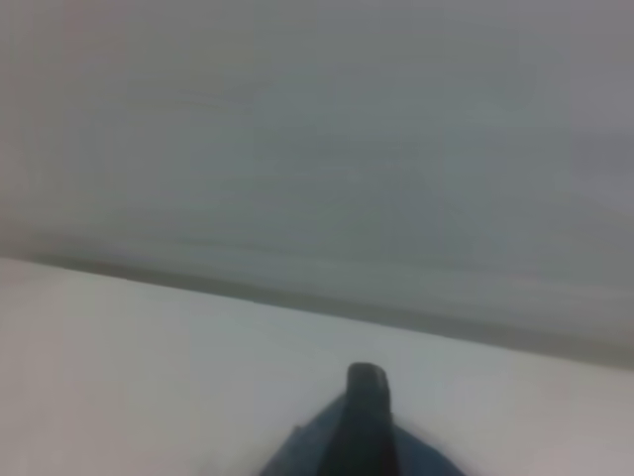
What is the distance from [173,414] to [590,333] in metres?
0.503

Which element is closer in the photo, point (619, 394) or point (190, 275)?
point (619, 394)

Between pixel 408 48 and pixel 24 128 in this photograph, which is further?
pixel 24 128

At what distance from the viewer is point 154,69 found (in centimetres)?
63.1

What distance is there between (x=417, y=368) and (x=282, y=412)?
167 millimetres

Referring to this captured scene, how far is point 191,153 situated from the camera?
2.306 feet

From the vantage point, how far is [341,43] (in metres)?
0.530

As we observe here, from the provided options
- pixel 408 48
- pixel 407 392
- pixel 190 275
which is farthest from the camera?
pixel 190 275

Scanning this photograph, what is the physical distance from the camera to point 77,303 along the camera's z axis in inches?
35.33

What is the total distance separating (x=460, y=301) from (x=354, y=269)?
0.444 ft

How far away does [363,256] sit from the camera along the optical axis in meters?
0.734

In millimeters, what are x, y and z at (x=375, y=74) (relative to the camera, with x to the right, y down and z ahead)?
(57, -151, 539)

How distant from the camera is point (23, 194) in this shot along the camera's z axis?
35.76 inches

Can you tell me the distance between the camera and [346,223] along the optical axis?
0.698 meters

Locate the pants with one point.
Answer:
[298,455]

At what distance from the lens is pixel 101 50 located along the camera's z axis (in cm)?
63.8

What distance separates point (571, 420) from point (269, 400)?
0.333 meters

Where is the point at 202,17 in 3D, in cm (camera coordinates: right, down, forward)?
(-10.1, -21.1, 56.3)
